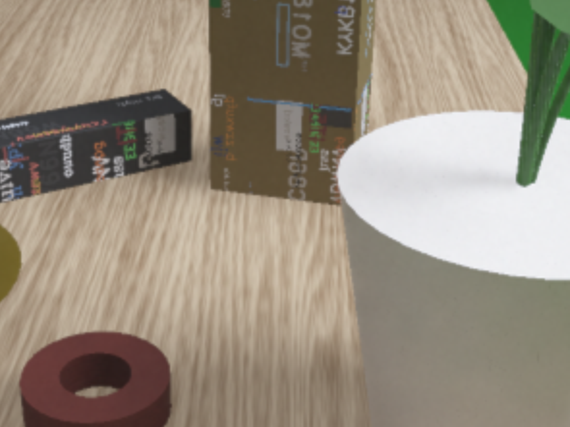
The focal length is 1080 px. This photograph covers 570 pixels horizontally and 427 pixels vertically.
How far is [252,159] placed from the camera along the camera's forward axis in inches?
26.14

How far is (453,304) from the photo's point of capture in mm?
374

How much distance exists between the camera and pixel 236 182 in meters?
0.674

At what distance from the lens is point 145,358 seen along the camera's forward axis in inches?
19.31

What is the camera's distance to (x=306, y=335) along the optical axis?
544mm

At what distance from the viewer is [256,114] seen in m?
0.649

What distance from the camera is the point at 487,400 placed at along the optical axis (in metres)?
0.394

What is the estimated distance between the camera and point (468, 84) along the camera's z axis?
85.2 cm
